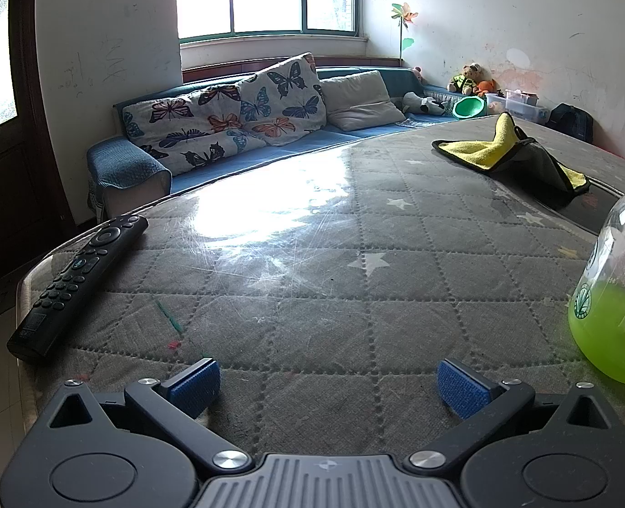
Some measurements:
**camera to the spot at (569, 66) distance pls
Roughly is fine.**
The spot at (569, 66) sits about 159 centimetres away.

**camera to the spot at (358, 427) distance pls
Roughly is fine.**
The spot at (358, 427) sits about 13 centimetres away.

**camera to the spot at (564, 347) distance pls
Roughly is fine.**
The spot at (564, 347) sits about 15 centimetres away.

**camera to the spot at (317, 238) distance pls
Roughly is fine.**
The spot at (317, 238) sits about 25 centimetres away.

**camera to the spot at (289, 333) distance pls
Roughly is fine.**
The spot at (289, 333) sits about 18 centimetres away.

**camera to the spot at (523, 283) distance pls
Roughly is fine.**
The spot at (523, 283) sits about 20 centimetres away.

